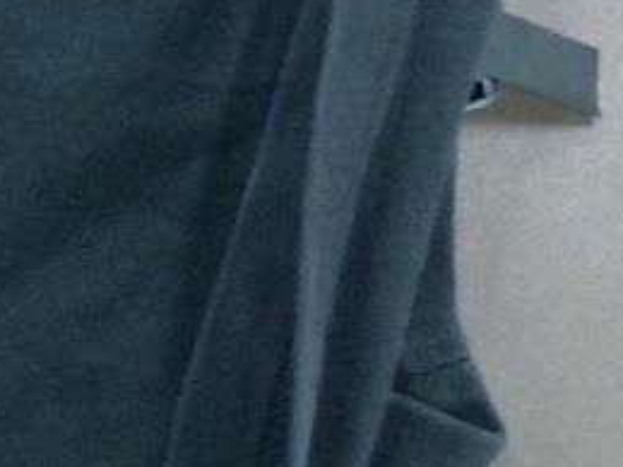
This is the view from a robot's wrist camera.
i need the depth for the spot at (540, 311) 21.7 centimetres.
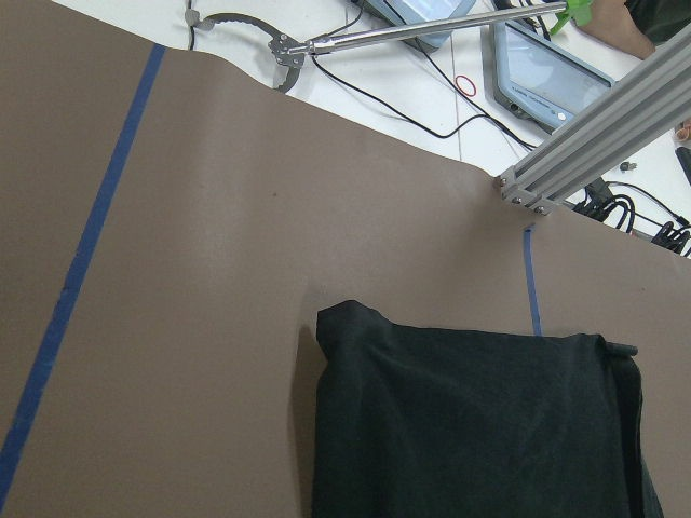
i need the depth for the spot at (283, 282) 39.0 centimetres.
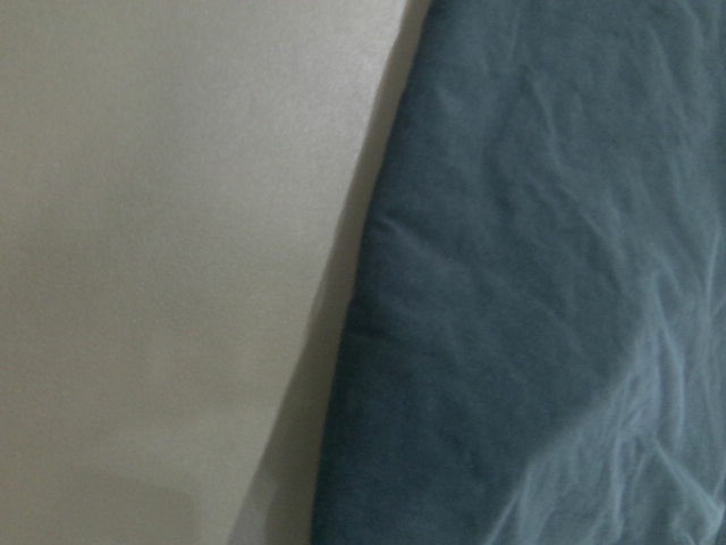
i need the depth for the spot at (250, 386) 15.1 centimetres.
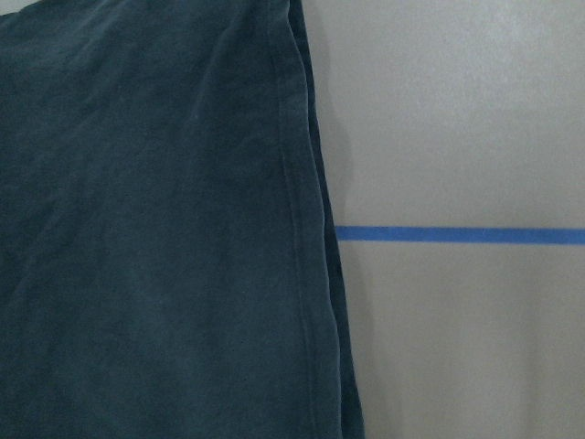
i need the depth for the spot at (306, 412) 26.8 centimetres.
